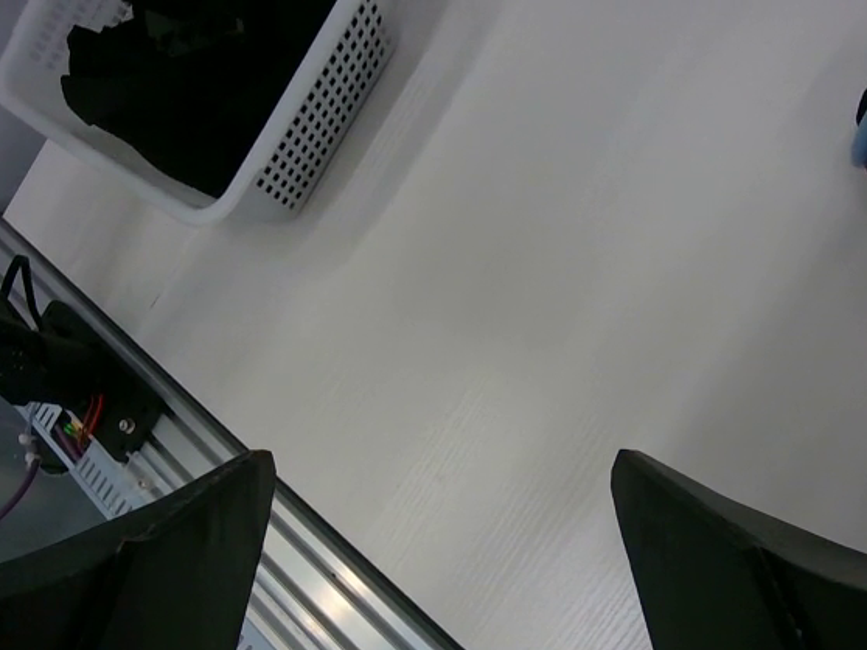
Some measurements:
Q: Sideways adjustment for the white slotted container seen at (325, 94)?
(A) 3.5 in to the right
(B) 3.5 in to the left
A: (B) 3.5 in to the left
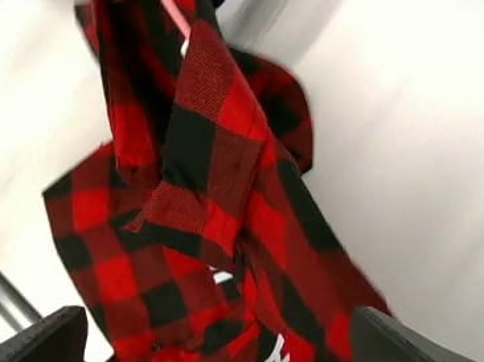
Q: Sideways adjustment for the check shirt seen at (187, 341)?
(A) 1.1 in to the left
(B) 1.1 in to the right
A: (A) 1.1 in to the left
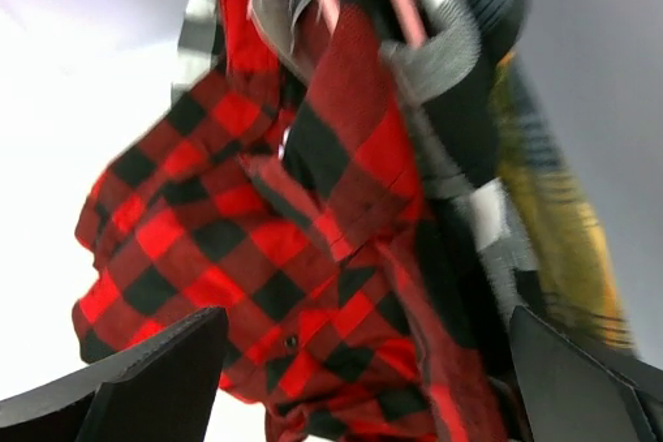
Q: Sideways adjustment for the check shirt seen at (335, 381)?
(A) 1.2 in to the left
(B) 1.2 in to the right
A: (A) 1.2 in to the left
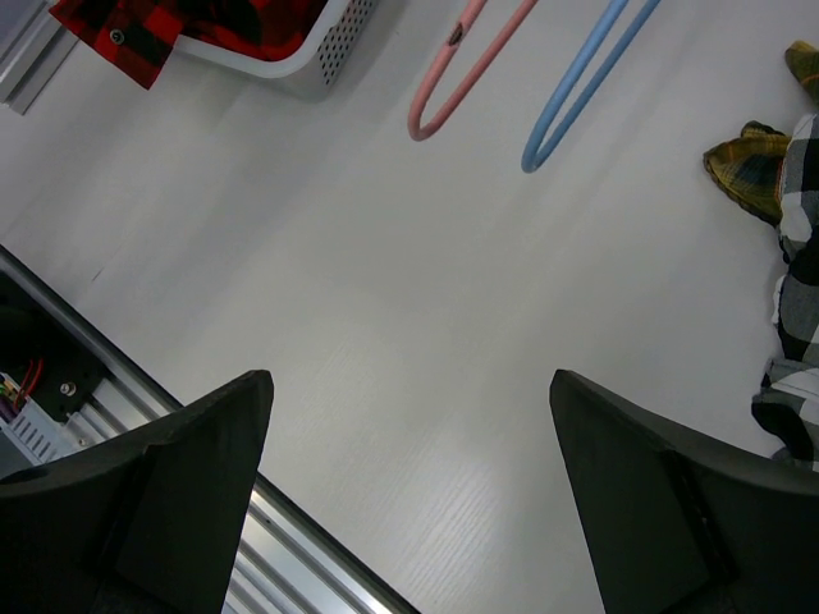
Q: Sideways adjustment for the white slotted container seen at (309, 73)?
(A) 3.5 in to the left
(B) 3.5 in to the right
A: (A) 3.5 in to the left
